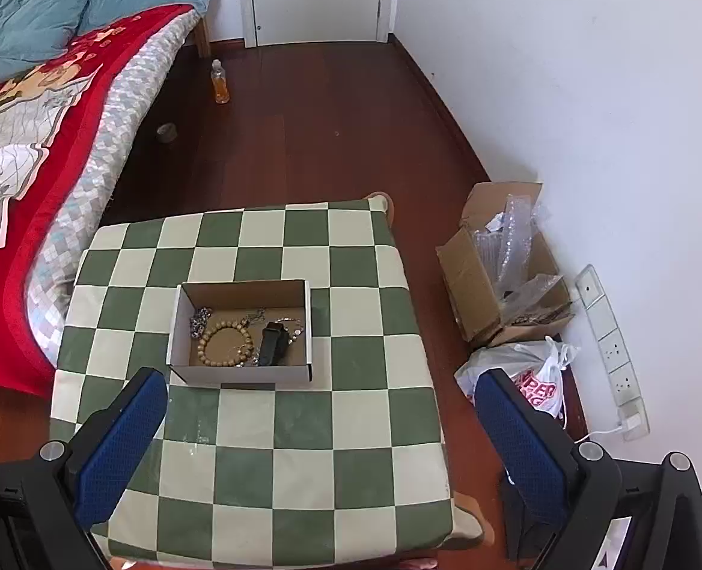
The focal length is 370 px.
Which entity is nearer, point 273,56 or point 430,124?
point 430,124

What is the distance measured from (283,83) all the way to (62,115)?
1212mm

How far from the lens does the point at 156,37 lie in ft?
3.421

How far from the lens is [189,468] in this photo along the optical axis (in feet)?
1.303

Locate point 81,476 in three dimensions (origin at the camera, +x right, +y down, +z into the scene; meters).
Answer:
(-0.056, 0.042, 0.055)

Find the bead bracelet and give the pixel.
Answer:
(227, 341)

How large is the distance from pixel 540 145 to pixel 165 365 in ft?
3.469

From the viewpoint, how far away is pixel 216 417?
0.438 m

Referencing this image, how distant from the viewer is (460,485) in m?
0.799

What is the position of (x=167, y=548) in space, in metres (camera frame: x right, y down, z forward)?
(-0.217, 0.336, 0.334)

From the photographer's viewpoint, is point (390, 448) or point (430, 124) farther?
point (430, 124)

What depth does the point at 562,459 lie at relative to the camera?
6.8 centimetres

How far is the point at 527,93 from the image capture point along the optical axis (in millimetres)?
910

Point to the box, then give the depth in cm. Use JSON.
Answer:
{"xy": [239, 374], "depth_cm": 43.2}

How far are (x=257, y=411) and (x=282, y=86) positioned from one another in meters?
1.693

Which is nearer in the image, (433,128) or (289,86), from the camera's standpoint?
(433,128)

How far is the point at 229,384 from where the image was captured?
46.4 cm

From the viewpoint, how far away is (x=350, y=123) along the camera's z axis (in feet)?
4.913

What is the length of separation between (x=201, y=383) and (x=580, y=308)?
2.885 ft
